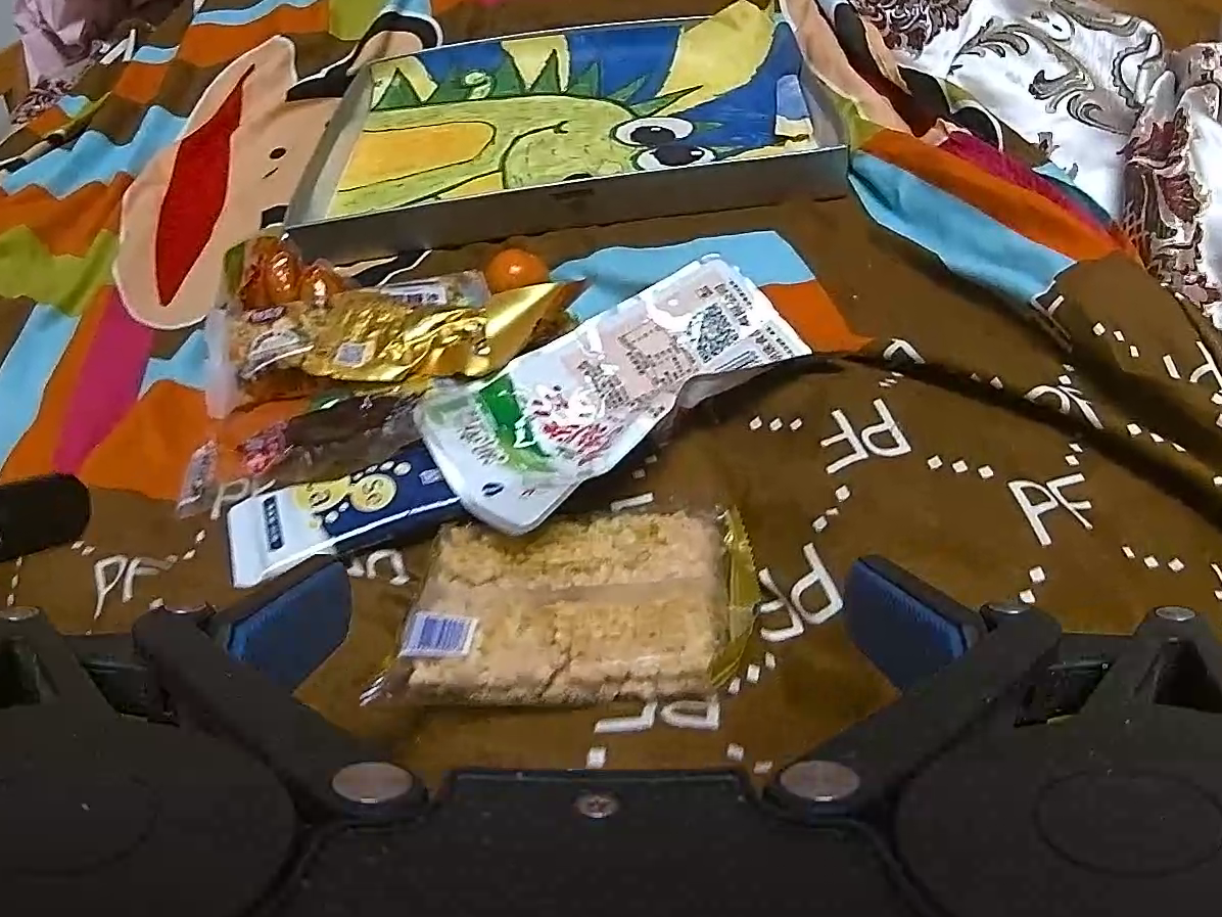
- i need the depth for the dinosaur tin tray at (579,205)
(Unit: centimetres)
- The dinosaur tin tray at (579,205) sits about 42.5 cm away.
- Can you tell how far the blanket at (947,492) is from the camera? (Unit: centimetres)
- 22.6 cm or so.
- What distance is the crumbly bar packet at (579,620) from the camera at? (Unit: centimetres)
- Somewhere near 21.1 cm.
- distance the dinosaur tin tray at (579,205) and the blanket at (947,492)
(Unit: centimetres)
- 27.0 cm
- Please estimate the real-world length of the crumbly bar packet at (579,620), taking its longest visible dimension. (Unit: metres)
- I make the crumbly bar packet at (579,620) about 0.101 m.
